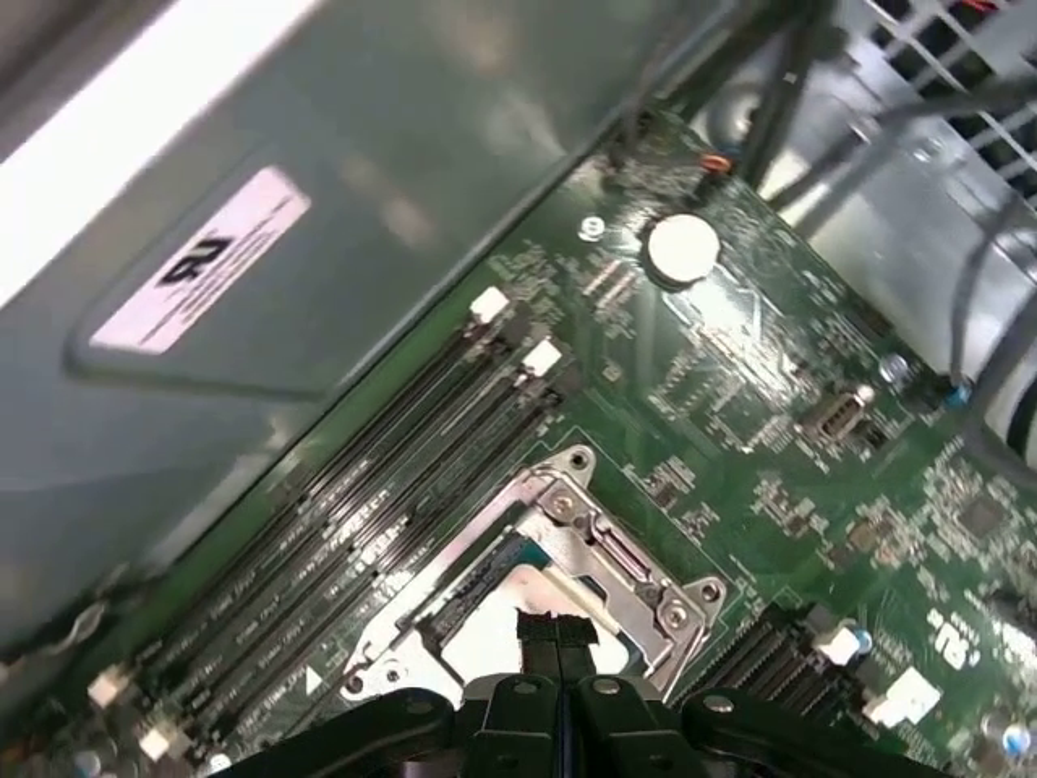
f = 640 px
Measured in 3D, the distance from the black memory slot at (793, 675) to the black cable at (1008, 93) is 0.178 m.
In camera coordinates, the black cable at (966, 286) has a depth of 0.210 m.
